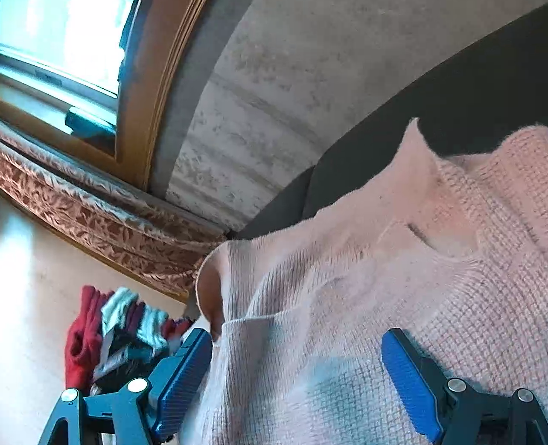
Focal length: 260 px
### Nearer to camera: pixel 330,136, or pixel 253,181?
pixel 330,136

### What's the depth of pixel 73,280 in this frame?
1362 mm

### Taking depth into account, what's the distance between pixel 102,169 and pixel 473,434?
878 mm

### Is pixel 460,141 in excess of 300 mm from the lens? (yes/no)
no

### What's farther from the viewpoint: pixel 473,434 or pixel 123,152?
pixel 123,152

